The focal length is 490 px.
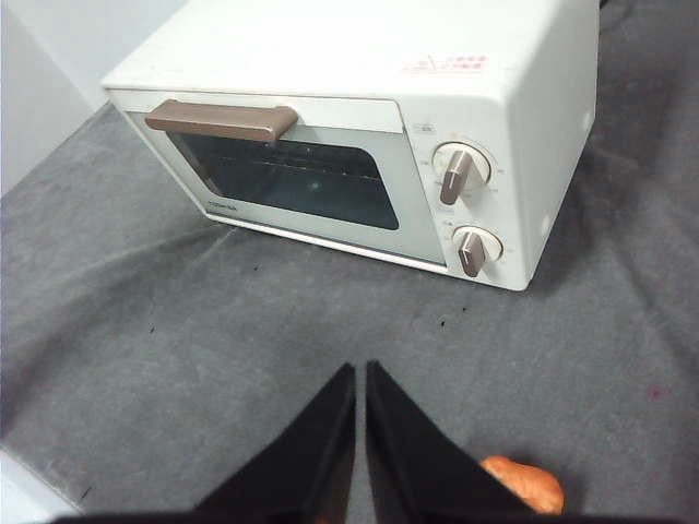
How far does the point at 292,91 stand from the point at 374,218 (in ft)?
0.407

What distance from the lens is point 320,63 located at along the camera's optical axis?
32.3 centimetres

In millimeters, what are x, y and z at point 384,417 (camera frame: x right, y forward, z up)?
(5, 92, -29)

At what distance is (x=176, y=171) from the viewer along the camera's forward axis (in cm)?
51.4

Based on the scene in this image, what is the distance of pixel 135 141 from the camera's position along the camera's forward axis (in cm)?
77.4

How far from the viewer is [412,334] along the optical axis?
413 millimetres

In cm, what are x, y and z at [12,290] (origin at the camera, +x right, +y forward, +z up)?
(-44.1, 63.1, -3.9)

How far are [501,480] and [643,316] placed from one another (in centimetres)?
16.4

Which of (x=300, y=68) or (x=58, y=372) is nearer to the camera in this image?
(x=300, y=68)

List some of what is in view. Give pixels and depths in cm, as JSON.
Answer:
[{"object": "bread", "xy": [524, 484], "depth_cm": 29.7}, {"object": "oven", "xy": [360, 131], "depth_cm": 31.6}]

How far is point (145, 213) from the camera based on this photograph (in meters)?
0.645

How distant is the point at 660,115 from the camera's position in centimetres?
47.3

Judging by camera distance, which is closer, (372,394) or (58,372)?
(372,394)

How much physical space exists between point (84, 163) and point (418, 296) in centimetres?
62.6

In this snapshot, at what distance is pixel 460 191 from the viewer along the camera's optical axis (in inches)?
12.32

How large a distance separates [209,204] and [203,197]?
11 mm

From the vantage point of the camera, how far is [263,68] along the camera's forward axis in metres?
0.346

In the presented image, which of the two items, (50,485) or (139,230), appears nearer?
(50,485)
